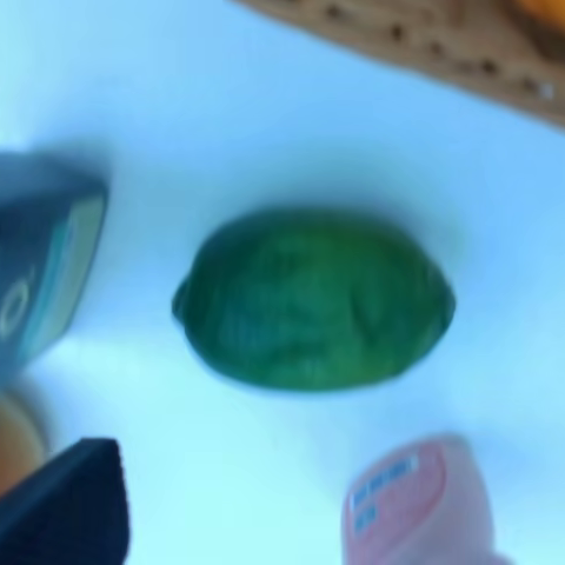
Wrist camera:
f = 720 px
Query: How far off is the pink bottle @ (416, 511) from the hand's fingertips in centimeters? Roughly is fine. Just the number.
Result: 13
